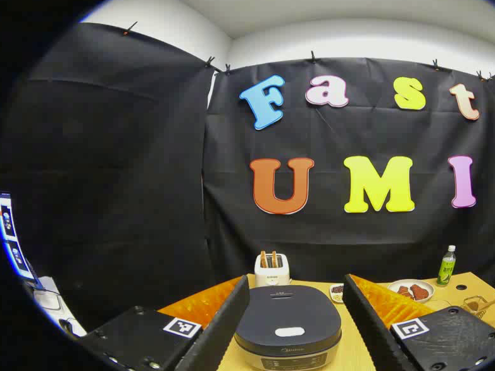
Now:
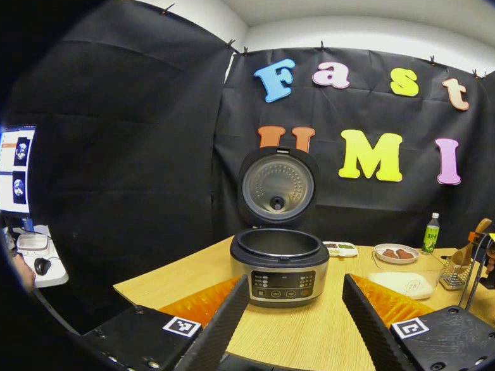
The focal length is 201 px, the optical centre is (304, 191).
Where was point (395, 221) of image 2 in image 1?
[410, 256]
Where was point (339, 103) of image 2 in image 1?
[338, 125]
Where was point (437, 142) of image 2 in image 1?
[450, 161]
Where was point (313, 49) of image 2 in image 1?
[304, 61]
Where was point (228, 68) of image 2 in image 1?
[210, 91]
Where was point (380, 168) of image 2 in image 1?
[391, 198]
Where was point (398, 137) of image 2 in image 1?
[408, 159]
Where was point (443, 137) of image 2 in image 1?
[456, 154]
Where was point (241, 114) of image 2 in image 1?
[229, 145]
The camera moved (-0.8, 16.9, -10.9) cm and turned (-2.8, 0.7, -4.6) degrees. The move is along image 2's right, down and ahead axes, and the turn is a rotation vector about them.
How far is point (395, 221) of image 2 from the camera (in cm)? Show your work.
In image 1: (410, 256)
Lens distortion: too large to triangulate
Depth: about 100.3 cm
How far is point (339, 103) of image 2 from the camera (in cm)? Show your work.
In image 1: (338, 125)
Lens distortion: too large to triangulate
Depth: about 106.3 cm
